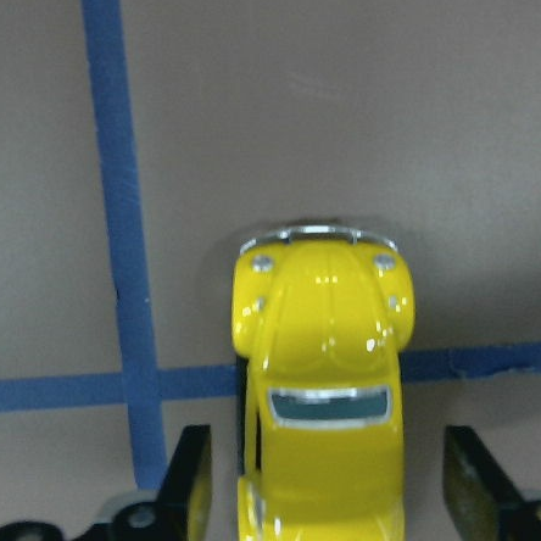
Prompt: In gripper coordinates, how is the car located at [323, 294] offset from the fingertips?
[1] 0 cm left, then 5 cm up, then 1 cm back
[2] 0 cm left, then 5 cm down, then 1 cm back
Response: [1]

